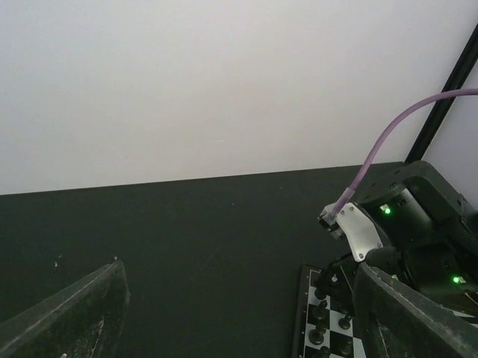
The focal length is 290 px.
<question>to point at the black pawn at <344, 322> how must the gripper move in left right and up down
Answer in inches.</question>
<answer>5.5 in right, then 10.9 in down</answer>
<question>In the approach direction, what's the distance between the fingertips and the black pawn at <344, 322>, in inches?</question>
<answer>8.1 in</answer>
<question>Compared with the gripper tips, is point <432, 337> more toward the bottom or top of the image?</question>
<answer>bottom</answer>
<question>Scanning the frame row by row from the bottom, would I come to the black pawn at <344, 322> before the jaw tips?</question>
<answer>yes</answer>
